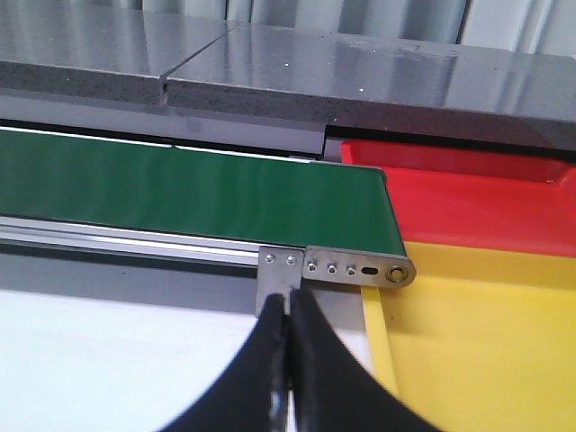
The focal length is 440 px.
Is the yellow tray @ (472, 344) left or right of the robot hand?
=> That's right.
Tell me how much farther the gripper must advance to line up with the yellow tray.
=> The yellow tray is 18.8 cm ahead.
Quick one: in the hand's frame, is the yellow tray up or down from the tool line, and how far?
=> Looks like 15.0 cm down.
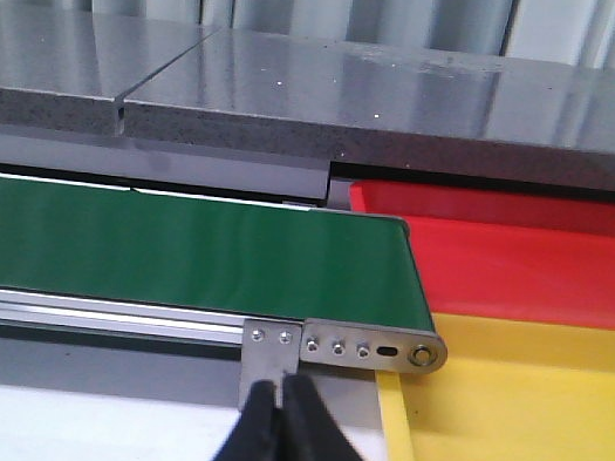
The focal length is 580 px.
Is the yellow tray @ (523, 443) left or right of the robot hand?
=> That's right.
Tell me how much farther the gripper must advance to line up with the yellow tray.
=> The yellow tray is 19.1 cm ahead.
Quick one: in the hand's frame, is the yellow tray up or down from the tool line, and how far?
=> Looks like 15.0 cm down.
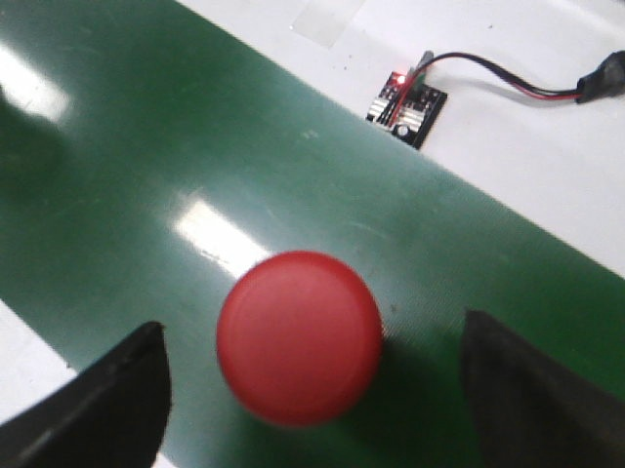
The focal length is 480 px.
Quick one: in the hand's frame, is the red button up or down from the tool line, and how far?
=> Looks like 0.8 cm up.
